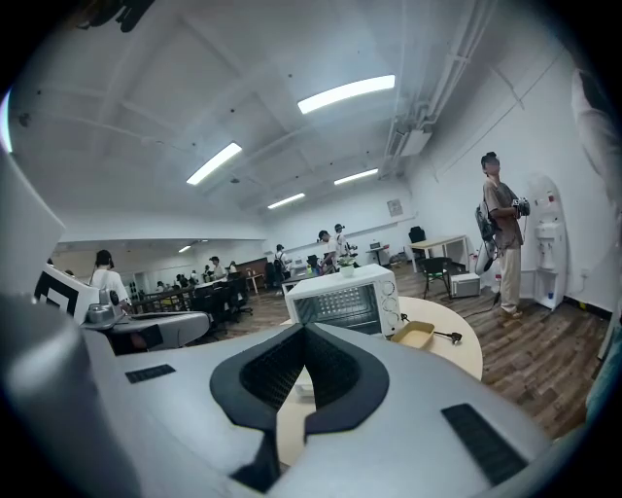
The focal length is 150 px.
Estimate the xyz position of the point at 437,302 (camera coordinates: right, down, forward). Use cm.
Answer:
(191.1, 77.1, 167.8)

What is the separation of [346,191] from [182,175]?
15.461 feet

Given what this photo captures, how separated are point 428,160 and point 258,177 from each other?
432.4cm

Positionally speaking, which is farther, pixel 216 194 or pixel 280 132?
pixel 216 194

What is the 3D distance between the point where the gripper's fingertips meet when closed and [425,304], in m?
0.823

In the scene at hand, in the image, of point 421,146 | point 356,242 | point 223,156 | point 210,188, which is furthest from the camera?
point 356,242

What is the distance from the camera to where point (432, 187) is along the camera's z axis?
2821mm

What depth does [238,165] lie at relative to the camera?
2.859m

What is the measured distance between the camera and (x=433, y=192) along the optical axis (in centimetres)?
284.1

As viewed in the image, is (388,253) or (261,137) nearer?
(261,137)

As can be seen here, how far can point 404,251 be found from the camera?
427.1 centimetres

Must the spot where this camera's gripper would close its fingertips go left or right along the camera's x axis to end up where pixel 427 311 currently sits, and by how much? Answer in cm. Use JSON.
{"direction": "right", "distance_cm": 57.1}

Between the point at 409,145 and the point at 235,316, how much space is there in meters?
5.496

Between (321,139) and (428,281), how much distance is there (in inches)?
133.39

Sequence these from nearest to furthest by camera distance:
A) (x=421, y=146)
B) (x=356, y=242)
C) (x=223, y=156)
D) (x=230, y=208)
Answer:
(x=223, y=156) < (x=421, y=146) < (x=230, y=208) < (x=356, y=242)

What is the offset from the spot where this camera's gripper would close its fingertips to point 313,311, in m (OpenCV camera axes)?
(0.038, 0.280, 0.659)

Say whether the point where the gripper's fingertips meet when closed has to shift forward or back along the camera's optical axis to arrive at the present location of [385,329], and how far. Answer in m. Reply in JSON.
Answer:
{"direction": "forward", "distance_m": 0.374}

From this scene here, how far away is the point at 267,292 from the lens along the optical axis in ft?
17.053

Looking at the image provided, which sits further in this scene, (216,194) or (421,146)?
(216,194)

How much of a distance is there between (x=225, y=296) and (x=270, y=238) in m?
3.229

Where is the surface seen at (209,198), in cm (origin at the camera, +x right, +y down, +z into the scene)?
(-270.2, -142.2, 349.1)

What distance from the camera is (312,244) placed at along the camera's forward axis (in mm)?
5100

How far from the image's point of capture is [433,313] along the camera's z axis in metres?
0.514

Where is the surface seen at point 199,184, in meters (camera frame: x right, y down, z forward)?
(-2.629, -1.615, 2.936)

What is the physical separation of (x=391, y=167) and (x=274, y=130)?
3.455 metres

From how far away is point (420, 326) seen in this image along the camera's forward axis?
0.447 metres

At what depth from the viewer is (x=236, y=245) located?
5.110 meters
